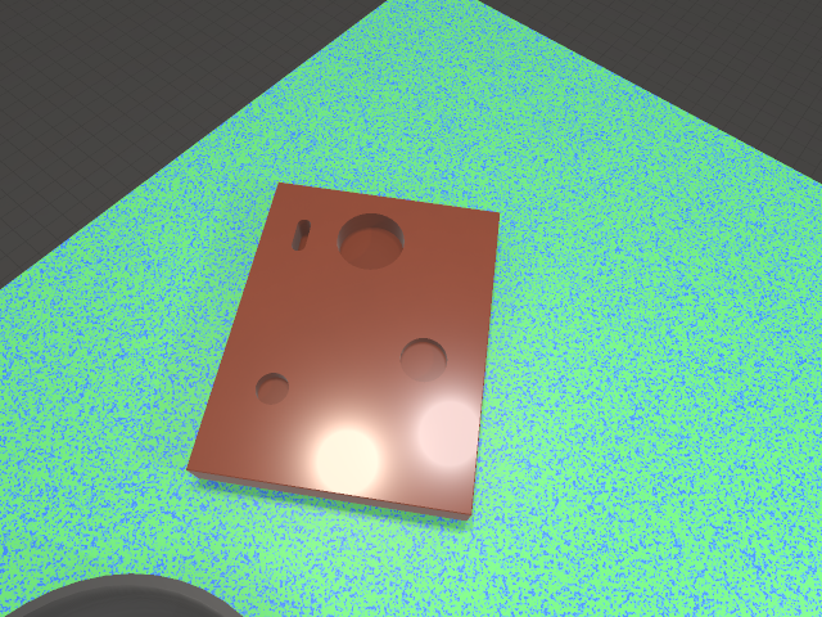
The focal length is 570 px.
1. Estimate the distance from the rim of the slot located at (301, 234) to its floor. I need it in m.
0.015
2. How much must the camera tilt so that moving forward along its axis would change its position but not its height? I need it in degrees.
63
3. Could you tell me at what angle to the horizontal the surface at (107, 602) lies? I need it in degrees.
61
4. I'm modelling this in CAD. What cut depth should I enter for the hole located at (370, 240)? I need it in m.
0.014
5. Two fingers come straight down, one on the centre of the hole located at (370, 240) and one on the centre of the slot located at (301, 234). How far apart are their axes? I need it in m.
0.040
